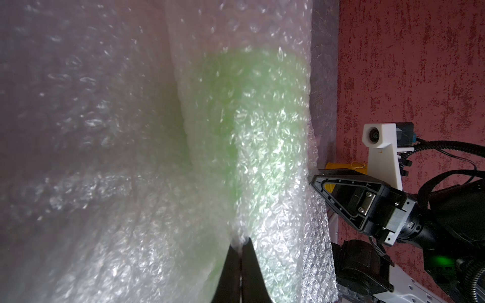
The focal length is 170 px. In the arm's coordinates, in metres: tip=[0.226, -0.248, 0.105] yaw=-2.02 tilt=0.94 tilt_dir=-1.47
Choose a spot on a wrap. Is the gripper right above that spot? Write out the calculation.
Wrap: pixel (240, 240)
Where the gripper would land: (176, 213)
Offset right in the image: about -0.009 m, ignoring height (the point only appears right of the landing spot because of the viewpoint)
Offset up in the image: about 0.009 m, ignoring height (the point only appears below the landing spot because of the viewpoint)
Image right, in the arm's axes = (cos(yaw), sin(yaw)) = (cos(-2.02), sin(-2.02)) = (-0.434, -0.901)
Image up, in the arm's axes = (-sin(yaw), cos(yaw)) = (0.901, -0.434)
Move = offset right * image right + offset up * image up = -0.009 * (-0.434, -0.901) + 0.009 * (0.901, -0.434) = (0.012, 0.004) m
Goal = tip + move = (0.226, -0.248) + (0.012, 0.004) = (0.238, -0.244) m
Length of the move = sqrt(0.012^2 + 0.004^2) = 0.013 m
Lined up (within 0.02 m)? 0.013 < 0.02, so yes
